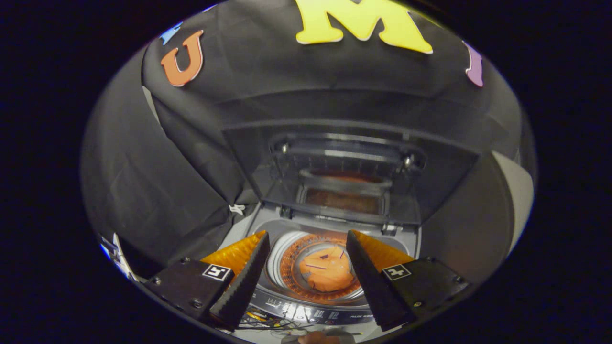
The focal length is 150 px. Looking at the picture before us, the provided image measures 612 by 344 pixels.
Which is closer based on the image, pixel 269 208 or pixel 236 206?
pixel 269 208

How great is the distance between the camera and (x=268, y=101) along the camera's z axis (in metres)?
0.453

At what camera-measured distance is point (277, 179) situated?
0.891 ft

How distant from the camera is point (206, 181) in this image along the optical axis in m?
0.874

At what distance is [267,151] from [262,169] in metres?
0.053

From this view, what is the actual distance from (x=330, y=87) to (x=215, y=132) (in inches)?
22.76

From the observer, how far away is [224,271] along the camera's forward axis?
0.062 metres

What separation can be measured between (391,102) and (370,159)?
1.155 feet

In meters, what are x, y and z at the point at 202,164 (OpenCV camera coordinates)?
(-0.691, -0.070, 0.802)

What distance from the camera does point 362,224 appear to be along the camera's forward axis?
29.8 cm

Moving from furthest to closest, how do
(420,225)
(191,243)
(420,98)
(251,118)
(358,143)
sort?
(191,243) > (251,118) > (420,98) > (420,225) > (358,143)

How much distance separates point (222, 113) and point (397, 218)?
0.722 meters

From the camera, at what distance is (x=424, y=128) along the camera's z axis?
41.9 cm

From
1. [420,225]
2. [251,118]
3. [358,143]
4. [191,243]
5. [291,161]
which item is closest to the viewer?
[358,143]

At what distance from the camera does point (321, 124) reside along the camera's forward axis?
6.46 inches

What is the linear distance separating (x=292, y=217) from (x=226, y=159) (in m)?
0.693

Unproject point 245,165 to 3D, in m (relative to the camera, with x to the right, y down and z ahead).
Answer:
(-0.117, -0.018, 0.259)

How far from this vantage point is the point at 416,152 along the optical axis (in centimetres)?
15.3

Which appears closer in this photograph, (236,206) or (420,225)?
(420,225)

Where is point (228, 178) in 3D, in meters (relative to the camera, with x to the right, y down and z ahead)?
(-0.557, 0.034, 0.948)

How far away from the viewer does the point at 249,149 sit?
0.735ft

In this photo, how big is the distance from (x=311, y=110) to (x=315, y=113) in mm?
20
